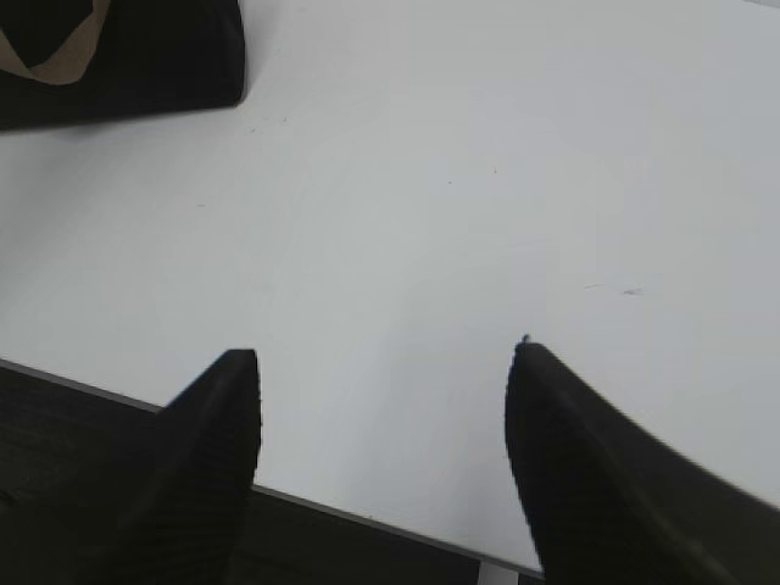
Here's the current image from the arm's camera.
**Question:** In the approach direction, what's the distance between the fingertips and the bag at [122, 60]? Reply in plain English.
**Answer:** The forward offset of the bag at [122, 60] from the gripper's fingertips along the approach axis is 33.2 cm.

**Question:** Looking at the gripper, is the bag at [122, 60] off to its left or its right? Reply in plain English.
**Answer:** In this image, the bag at [122, 60] sits on the gripper's left.

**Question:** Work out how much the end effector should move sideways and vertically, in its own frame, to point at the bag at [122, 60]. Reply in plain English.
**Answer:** Aligning the claw with the bag at [122, 60] in the gripper frame takes 17.1 cm to the left and 3.4 cm up.

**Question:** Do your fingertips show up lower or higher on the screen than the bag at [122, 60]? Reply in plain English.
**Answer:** The fingertips are lower in the photo.

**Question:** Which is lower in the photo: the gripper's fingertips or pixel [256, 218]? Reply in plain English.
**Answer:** The gripper's fingertips are lower in the photo.

